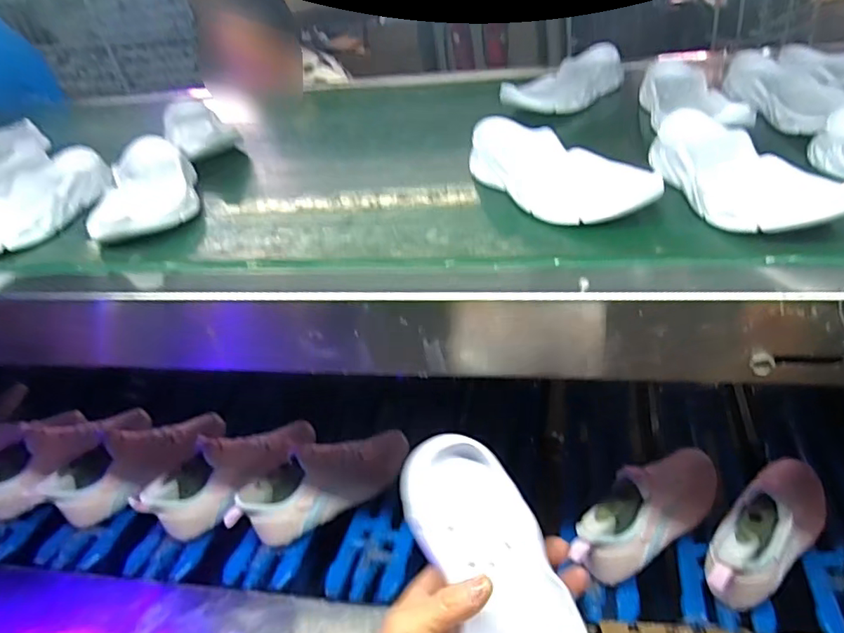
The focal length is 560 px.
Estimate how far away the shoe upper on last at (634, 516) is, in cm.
65.9
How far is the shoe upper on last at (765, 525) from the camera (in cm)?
62.5
